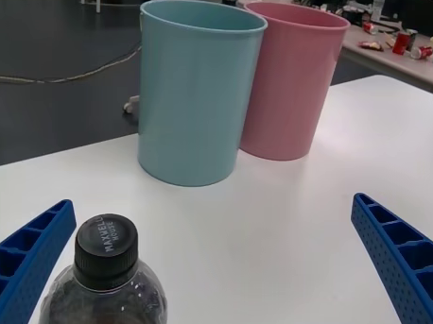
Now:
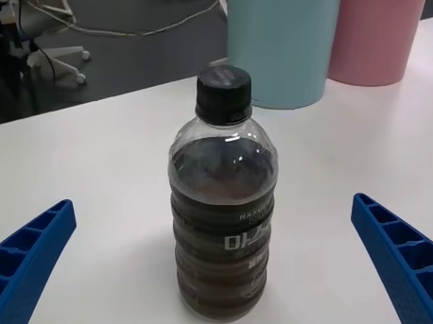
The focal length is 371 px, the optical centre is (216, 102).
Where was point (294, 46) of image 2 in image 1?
[205, 127]
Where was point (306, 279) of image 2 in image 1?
out of view
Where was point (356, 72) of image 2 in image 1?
[267, 146]
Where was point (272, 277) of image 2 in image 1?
out of view
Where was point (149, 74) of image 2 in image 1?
[64, 104]
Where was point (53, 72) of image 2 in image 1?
out of view
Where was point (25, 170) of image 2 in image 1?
out of view
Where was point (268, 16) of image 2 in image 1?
[181, 97]
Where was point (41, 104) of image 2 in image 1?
out of view
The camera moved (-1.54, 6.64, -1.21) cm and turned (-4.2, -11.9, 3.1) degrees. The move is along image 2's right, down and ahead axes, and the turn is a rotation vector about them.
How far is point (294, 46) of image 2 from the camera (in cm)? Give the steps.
In image 1: (205, 127)
Lens distortion: small
With the camera's turn undone = (205, 127) rotated by (4.2, 11.9, -3.1) degrees = (283, 98)
Parallax in y = 98 − 46 = 52 px
Pixels from centre = 98 − 102 = -4 px
Depth = (focal length × move down − pixels from centre × move ahead) ÷ parallax = (371 × 6.64 − (-4) × (-1.21)) ÷ 52 = (2463.44 − 4.84) ÷ 52 = 2458.6 ÷ 52 = 47.3 cm
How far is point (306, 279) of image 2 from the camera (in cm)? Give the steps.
In image 1: out of view, so can't triangulate
Estimated depth ≈ 28.7 cm
